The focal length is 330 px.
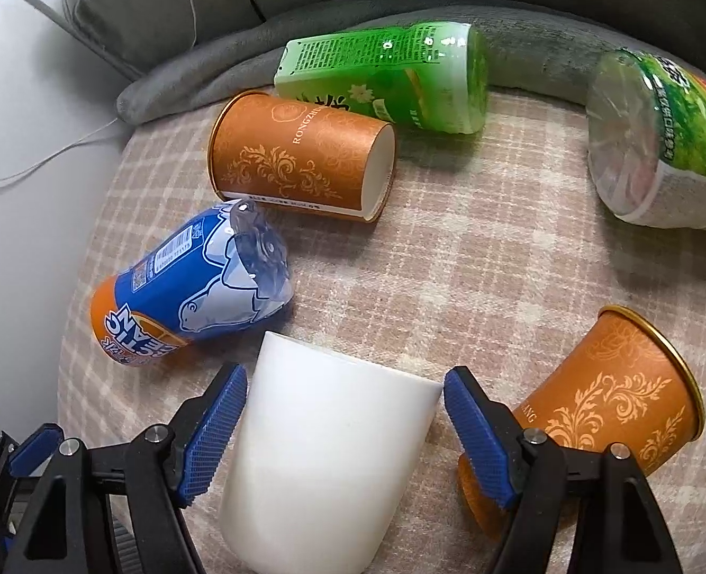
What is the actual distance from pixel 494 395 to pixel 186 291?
148 millimetres

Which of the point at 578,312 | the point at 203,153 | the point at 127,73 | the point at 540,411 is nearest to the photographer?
the point at 540,411

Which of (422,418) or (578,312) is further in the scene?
(578,312)

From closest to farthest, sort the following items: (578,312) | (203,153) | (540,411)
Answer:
(540,411)
(578,312)
(203,153)

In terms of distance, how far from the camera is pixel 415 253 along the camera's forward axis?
0.16m

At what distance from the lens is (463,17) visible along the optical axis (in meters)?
0.13

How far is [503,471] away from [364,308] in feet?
0.37

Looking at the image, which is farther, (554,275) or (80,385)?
(80,385)

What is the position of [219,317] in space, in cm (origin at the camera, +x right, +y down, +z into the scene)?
(-6.1, 1.4, 14.1)

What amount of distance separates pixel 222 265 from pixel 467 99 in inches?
5.24

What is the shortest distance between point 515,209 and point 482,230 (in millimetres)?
22

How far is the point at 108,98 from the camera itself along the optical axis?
0.30 m

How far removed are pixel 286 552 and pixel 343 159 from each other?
0.15 m

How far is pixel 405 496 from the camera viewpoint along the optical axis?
0.13m

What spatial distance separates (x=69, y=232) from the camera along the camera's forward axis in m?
0.32

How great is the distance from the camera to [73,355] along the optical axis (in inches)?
10.16

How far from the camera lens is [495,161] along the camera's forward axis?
159 mm

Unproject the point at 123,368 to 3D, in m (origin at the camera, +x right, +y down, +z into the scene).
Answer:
(-0.192, 0.069, 0.218)

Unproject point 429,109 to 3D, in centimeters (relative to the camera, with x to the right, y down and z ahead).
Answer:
(3.7, -8.5, 13.7)

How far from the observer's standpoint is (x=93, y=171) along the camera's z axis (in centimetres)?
32.6

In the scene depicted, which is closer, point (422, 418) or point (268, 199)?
point (422, 418)

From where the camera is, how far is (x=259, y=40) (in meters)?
0.20

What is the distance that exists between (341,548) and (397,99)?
191mm
